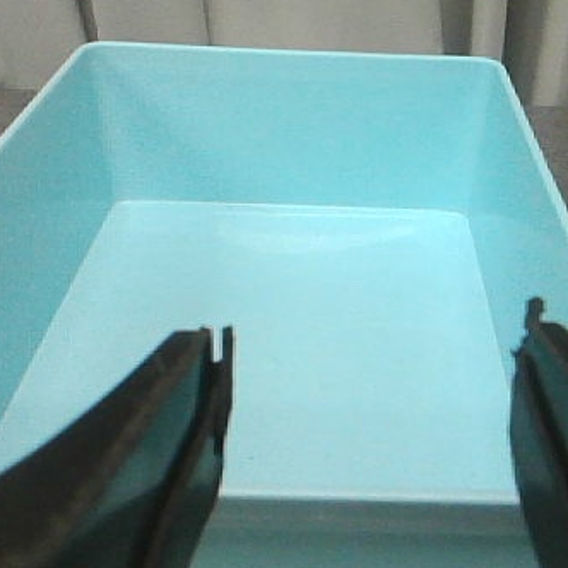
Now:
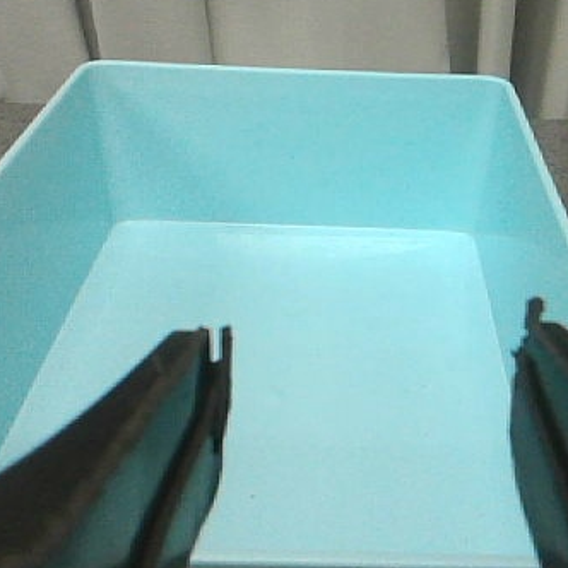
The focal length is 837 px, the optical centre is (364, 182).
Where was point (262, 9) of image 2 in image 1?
out of view
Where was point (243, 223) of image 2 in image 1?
[241, 204]
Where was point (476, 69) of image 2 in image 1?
[469, 53]
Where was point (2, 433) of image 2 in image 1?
[4, 400]
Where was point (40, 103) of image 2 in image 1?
[39, 86]
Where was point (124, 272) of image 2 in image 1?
[123, 250]
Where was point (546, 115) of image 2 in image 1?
[539, 102]
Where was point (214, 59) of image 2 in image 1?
[211, 42]
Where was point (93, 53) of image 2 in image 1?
[91, 38]
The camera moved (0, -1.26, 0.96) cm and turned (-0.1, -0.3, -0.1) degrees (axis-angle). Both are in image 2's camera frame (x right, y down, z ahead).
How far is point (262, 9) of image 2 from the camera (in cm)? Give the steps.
Same point in image 1: out of view, so can't triangulate
Depth by eye ≈ 64.4 cm
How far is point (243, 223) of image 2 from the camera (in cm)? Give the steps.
Same point in image 1: (241, 204)
Lens distortion: small
Without the rotation = (241, 204) rotated by (0.1, 0.3, 0.1) degrees = (245, 202)
Parallax in y = 202 - 223 = -21 px
Pixels from centre = 202 - 182 = 20 px
Depth = (focal length · move down - pixels from centre · move ahead) / parallax = (837 · (-1.26) - 20 · 0.96) / (-21) = (-1054.62 - 19.2) / (-21) = -1073.82 / (-21) = 51.1 cm
